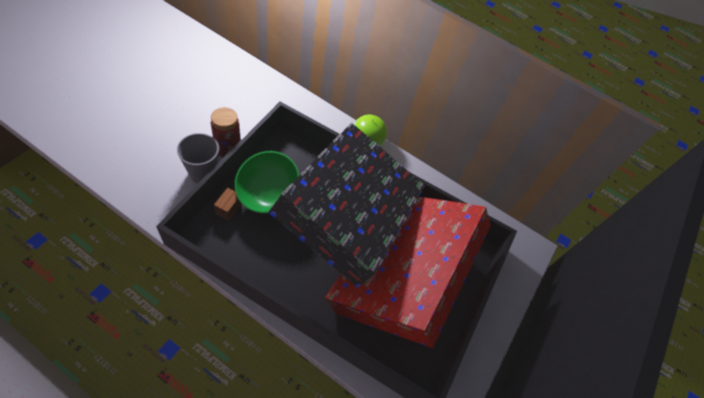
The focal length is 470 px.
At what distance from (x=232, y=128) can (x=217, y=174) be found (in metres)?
0.103

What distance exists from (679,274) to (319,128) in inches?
28.66

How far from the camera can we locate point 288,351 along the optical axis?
4.846ft

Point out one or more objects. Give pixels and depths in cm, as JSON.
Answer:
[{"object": "box", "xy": [418, 272], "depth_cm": 84.2}, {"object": "jar", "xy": [225, 129], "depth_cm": 98.3}, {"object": "bowl", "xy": [264, 180], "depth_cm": 100.8}, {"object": "block", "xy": [227, 204], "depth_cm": 96.0}]

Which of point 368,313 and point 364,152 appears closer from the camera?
point 368,313

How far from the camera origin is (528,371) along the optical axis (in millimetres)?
828

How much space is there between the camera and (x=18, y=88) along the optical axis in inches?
42.86

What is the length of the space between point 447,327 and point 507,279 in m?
0.183

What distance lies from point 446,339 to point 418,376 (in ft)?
0.306

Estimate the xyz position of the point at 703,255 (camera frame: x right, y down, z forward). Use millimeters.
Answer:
(1429, 231, 1908)

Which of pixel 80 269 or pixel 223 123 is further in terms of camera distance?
pixel 80 269

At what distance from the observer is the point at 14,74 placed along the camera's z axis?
110.8cm

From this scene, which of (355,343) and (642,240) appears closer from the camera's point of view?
(642,240)

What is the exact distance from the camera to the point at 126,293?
1501mm

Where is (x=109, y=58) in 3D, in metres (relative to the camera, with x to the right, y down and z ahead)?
(-0.608, -0.353, 1.177)

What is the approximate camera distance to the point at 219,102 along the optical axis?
1.152m

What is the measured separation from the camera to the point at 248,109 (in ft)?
3.786

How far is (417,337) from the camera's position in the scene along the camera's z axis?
0.785 m
